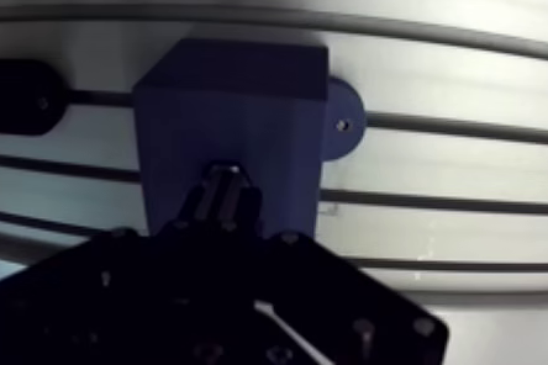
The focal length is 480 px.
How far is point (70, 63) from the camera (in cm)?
23.7
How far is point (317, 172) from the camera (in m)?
0.183
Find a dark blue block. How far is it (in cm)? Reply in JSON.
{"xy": [230, 96], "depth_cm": 17.0}
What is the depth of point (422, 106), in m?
0.244
